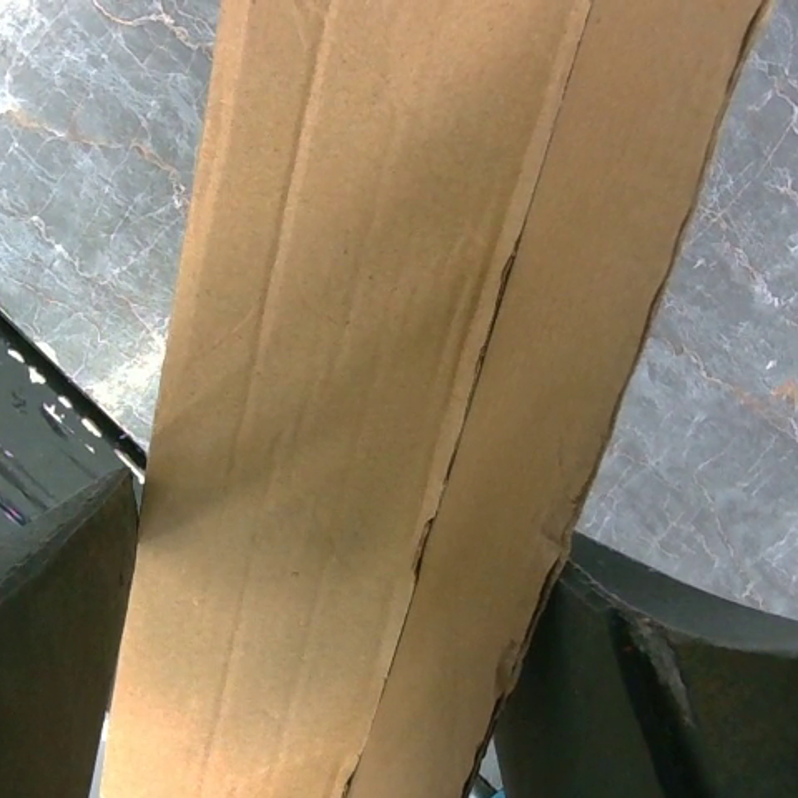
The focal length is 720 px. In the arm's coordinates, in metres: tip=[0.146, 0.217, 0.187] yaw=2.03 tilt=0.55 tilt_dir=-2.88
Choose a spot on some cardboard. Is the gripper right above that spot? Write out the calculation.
Cardboard: at (454, 153)
Going straight down, the gripper lands at: (294, 482)
Offset right in the image ≈ 0.025 m
Offset up in the image ≈ 0.065 m
Image right, in the arm's axes = (cos(yaw), sin(yaw)) = (cos(2.03), sin(2.03)) = (-0.443, 0.896)
Image up, in the arm's axes = (-sin(yaw), cos(yaw)) = (-0.896, -0.443)
Move = offset right × image right + offset up × image up = 0.025 × (-0.443, 0.896) + 0.065 × (-0.896, -0.443) = (-0.069, -0.006) m
Target = tip + move = (0.146, 0.217) + (-0.069, -0.006) = (0.077, 0.211) m
Length of the move = √((-0.069)² + (-0.006)²) = 0.069 m
Lined up (within 0.02 m)? 0.069 ≥ 0.02, so no
